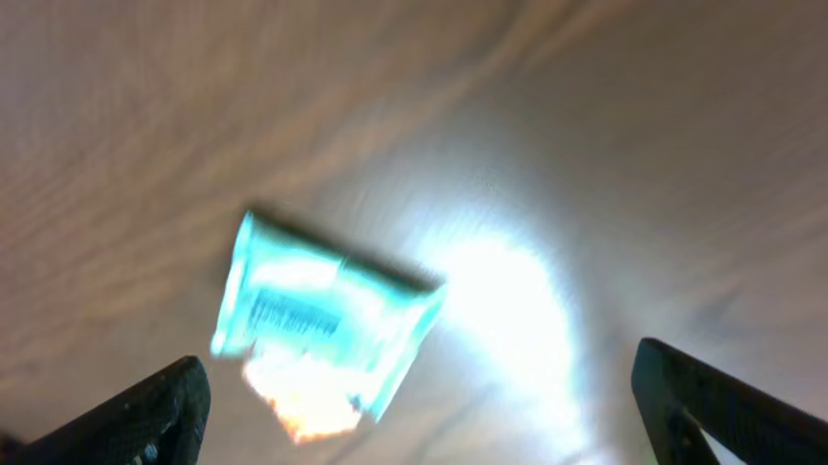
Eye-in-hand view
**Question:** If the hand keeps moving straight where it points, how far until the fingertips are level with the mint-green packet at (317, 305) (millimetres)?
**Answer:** 150 mm ahead.

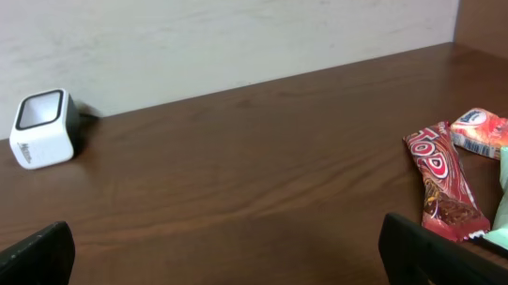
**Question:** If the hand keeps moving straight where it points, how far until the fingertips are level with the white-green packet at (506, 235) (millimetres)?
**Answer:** 102 mm ahead.

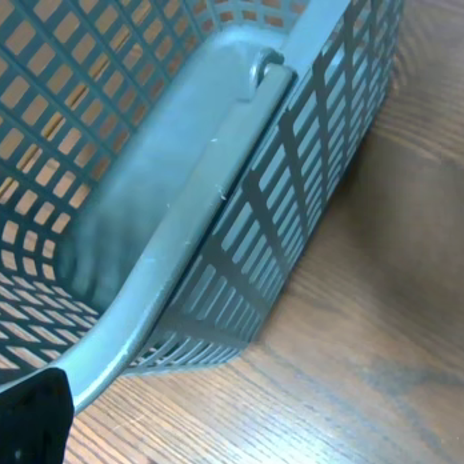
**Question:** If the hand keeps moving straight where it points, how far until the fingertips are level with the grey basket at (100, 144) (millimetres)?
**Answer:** 370 mm ahead.

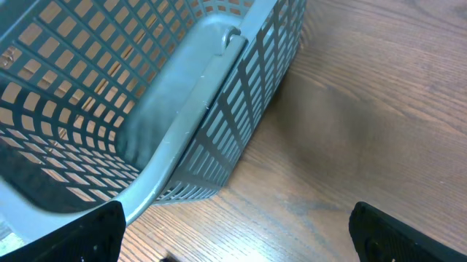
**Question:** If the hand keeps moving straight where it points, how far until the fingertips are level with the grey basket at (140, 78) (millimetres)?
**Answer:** 369 mm ahead.

